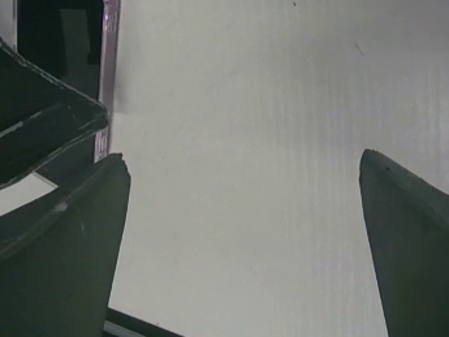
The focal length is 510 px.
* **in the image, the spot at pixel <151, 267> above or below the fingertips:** below
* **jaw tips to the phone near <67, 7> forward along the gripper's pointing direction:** 13.6 cm
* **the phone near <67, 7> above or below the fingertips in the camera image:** above
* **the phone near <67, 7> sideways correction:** 9.9 cm left
